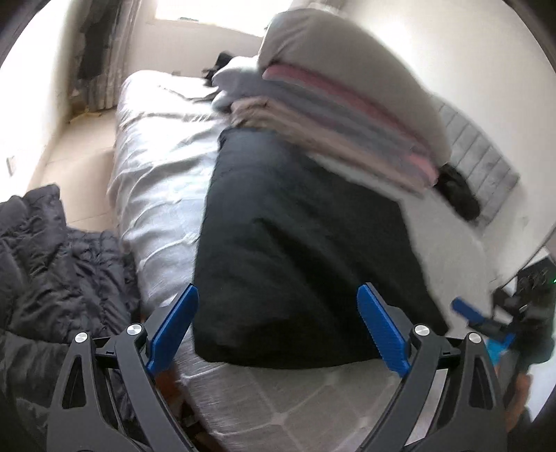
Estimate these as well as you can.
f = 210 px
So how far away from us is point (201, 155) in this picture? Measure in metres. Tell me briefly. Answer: 0.377 m from the camera.
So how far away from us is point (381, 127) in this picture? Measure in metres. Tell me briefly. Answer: 0.610 m from the camera.
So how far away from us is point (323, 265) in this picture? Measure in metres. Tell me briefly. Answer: 0.164 m from the camera.
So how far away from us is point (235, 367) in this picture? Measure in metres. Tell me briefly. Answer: 0.161 m from the camera.
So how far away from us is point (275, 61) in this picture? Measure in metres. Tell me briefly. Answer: 0.477 m from the camera.
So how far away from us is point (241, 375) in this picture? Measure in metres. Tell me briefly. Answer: 0.158 m from the camera.
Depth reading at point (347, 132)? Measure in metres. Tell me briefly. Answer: Estimated at 0.633 m.
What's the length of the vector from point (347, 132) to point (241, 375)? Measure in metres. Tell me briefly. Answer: About 0.703 m, straight-line.
